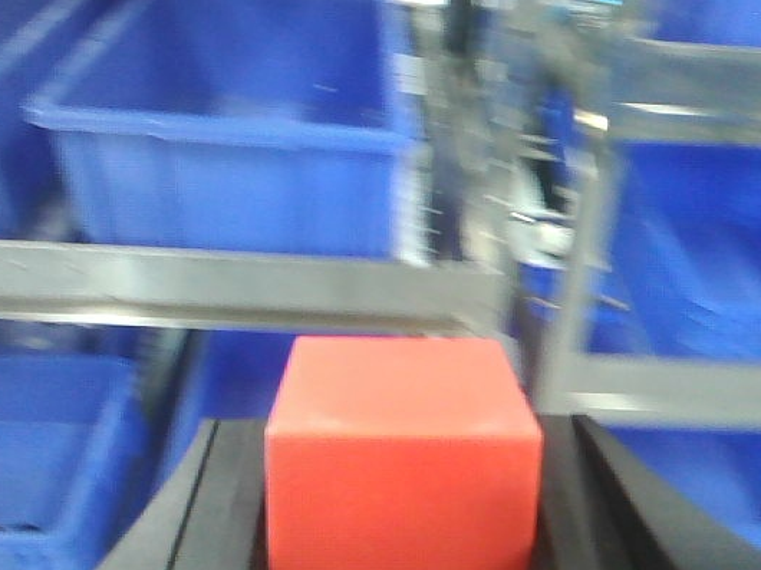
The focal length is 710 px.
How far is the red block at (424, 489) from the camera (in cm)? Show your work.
Physical span ≈ 3.4 cm
Edges: (267, 489), (537, 489)
Apparent span = 537 − 267 = 270 px
Depth = focal length × physical span / apparent span = 710 × 3.4 / 270 = 8.9 cm
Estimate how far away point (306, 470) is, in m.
0.087
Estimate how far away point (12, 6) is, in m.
1.018
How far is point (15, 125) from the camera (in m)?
0.763
